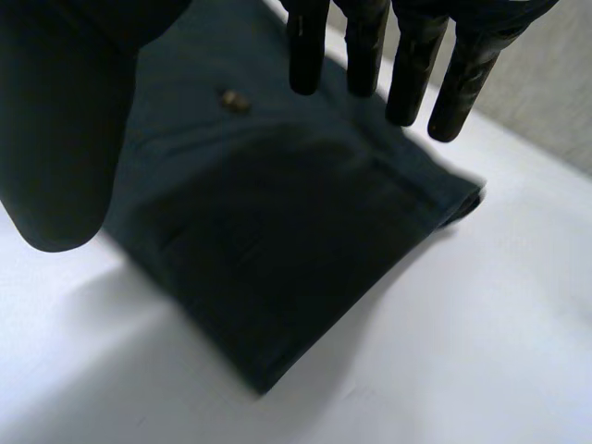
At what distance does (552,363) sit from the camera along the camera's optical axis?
191 mm

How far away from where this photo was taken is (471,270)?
227 millimetres

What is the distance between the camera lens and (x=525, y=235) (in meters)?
0.291

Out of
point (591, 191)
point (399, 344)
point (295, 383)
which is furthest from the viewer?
point (591, 191)

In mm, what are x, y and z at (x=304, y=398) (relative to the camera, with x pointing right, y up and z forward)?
(4, -65, 131)

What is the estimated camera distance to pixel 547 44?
1.610 feet

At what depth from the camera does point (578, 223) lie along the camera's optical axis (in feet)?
1.174

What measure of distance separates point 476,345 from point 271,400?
113mm

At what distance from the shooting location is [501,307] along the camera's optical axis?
0.211 m

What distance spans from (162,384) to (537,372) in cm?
18.0

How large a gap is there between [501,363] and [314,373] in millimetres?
104

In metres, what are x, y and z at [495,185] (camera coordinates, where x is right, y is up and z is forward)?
(0.195, 0.032, 0.349)

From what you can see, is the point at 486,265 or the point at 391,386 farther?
the point at 486,265

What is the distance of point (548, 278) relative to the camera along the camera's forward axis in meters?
0.254

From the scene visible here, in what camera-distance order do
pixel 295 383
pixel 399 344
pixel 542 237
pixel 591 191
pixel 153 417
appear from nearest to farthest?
pixel 153 417 < pixel 295 383 < pixel 399 344 < pixel 542 237 < pixel 591 191

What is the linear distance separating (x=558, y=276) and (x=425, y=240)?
0.117 m

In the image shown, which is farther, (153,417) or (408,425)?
(408,425)

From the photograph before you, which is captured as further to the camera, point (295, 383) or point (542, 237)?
point (542, 237)

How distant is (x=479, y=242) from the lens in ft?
0.837

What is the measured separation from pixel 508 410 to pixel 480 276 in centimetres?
8.6

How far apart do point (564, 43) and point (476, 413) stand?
1.762ft

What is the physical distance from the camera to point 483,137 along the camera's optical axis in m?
0.466

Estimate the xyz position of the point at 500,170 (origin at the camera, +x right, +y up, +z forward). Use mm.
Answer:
(224, 52, 390)
